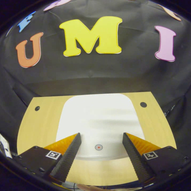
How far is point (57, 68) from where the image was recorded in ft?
1.676

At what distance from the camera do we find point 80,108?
22.5cm

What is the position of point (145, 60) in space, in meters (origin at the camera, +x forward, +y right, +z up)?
(0.404, 0.295, 0.246)

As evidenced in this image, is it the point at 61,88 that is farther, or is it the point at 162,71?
the point at 61,88

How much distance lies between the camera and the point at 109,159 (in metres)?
0.121

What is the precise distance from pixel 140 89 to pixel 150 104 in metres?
0.156

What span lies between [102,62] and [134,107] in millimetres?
402

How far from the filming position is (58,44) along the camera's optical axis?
1.273 feet

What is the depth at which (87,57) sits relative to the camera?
18.18 inches

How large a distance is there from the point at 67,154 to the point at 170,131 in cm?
62.6

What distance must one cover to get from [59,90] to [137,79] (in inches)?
23.55

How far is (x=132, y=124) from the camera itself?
177 mm

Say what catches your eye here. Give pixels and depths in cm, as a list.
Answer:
- lid (97, 119): 19.9 cm

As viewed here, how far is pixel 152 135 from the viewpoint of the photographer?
36.7cm

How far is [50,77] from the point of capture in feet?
1.806

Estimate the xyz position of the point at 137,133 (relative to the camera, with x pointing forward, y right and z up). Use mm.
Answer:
(156, 94, -98)

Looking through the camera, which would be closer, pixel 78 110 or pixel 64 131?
pixel 64 131

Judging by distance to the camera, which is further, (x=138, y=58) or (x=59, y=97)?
(x=59, y=97)
